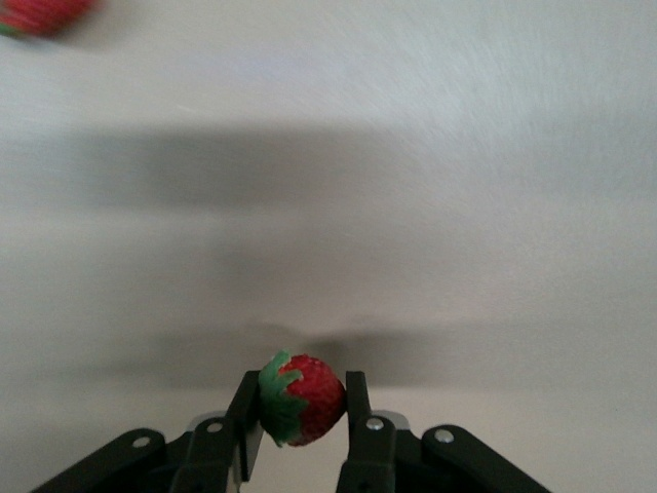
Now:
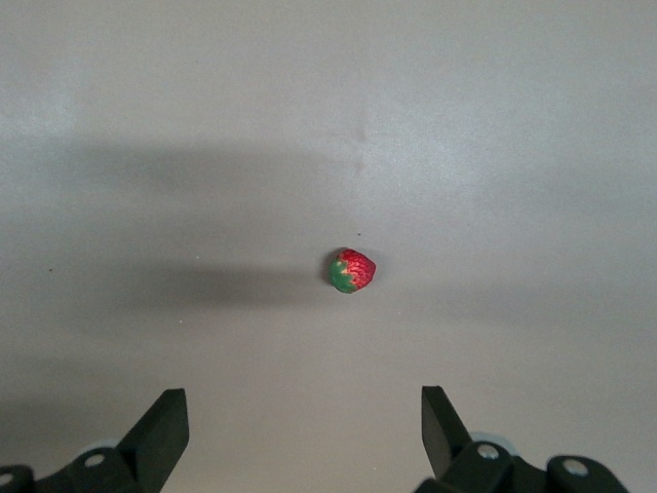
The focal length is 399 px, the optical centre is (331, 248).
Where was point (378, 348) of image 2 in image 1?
[142, 196]
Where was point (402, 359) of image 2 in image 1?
[201, 219]
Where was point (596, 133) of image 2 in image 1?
out of view
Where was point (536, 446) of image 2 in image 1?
[522, 396]
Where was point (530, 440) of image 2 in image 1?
[508, 384]
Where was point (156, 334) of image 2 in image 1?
out of view
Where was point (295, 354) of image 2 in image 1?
out of view
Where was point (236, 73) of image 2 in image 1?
out of view
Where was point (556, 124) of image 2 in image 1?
out of view
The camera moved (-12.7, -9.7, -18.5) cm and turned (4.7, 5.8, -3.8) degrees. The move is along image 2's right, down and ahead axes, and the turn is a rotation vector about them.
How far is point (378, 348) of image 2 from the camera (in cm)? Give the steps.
In image 1: (142, 196)
Lens distortion: small
With the camera's turn undone = (142, 196) rotated by (-4.7, -5.8, 3.8) degrees = (95, 213)
Shift in x = 95 - 378 = -283 px
Pixels from centre = 95 - 331 = -236 px
Depth = (focal length × move right - pixels from centre × move ahead) / shift = (399 × (-12.7) - (-236) × (-18.5)) / (-283) = (-5067.3 - 4366) / (-283) = -9433.3 / (-283) = 33.3 cm
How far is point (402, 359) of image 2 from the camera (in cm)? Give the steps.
In image 1: (201, 219)
Lens distortion: small
With the camera's turn undone = (201, 219) rotated by (-4.7, -5.8, 3.8) degrees = (156, 241)
Shift in x = 156 - 402 = -246 px
Pixels from centre = 156 - 331 = -175 px
Depth = (focal length × move right - pixels from centre × move ahead) / shift = (399 × (-12.7) - (-175) × (-18.5)) / (-246) = (-5067.3 - 3237.5) / (-246) = -8304.8 / (-246) = 33.8 cm
